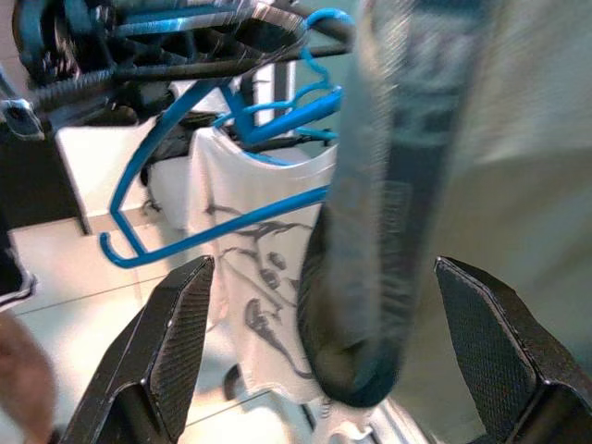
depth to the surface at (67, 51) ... 12.4 centimetres
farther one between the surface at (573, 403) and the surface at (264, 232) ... the surface at (264, 232)
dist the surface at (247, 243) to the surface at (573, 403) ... 53.6 centimetres
